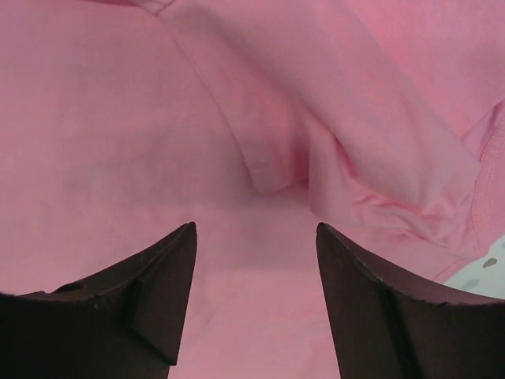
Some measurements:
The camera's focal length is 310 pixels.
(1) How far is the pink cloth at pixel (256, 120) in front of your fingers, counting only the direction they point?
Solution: About 5.8cm along the axis.
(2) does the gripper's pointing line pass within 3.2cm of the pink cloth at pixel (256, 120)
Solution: yes
